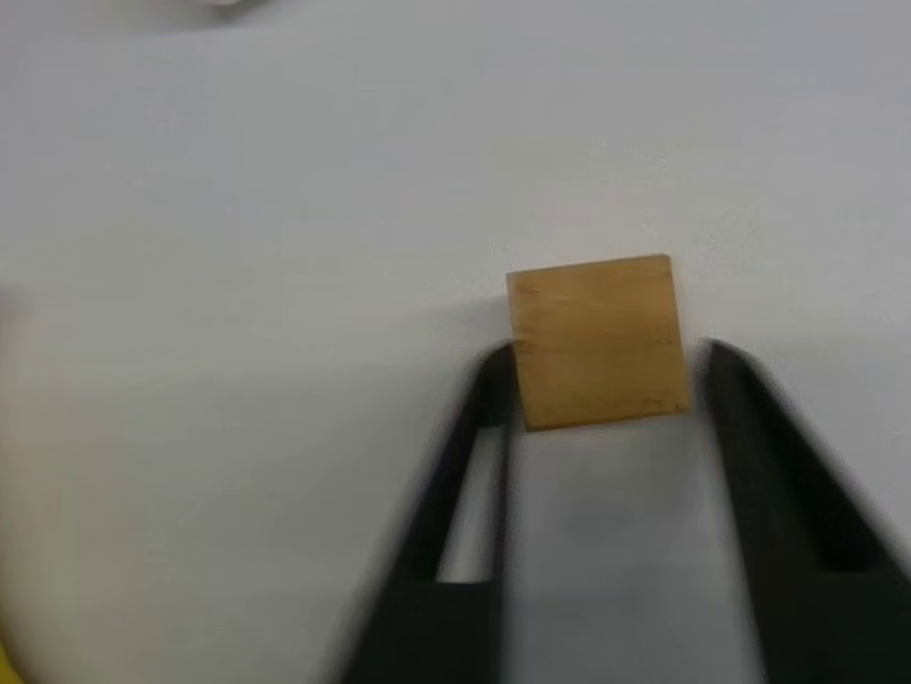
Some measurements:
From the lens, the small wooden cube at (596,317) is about 117 millimeters away.
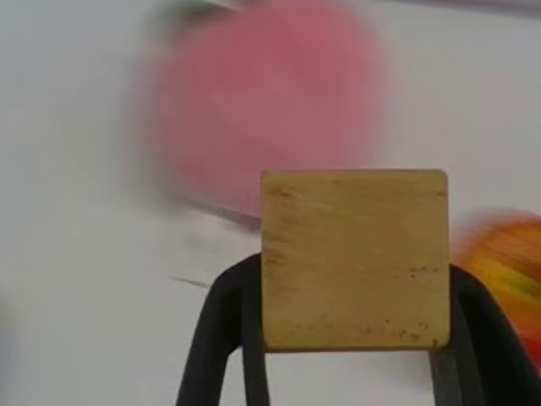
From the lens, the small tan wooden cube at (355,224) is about 113 millimeters away.
